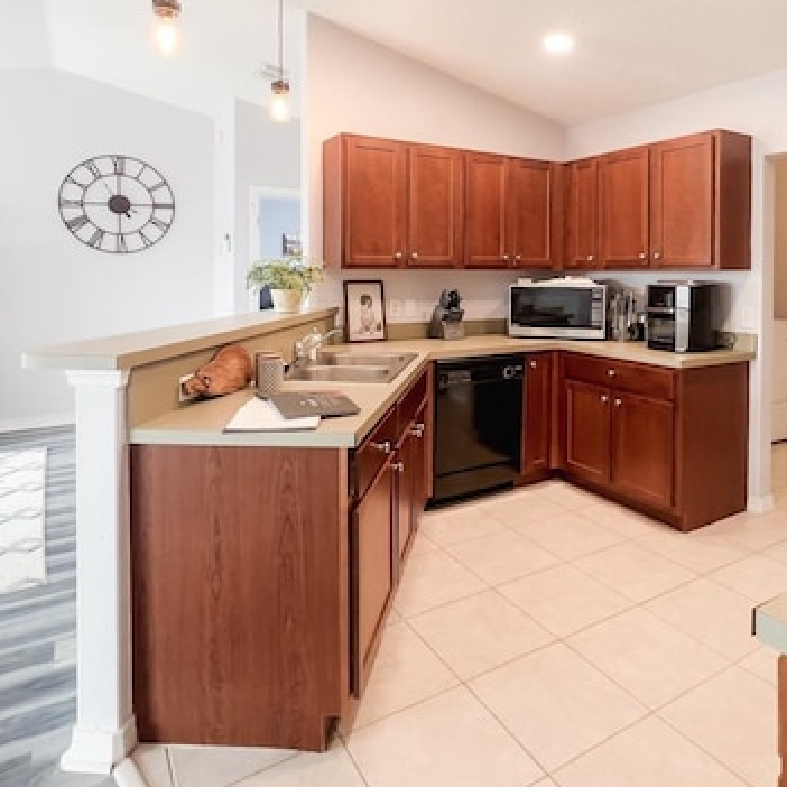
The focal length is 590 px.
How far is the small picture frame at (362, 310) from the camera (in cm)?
374.3
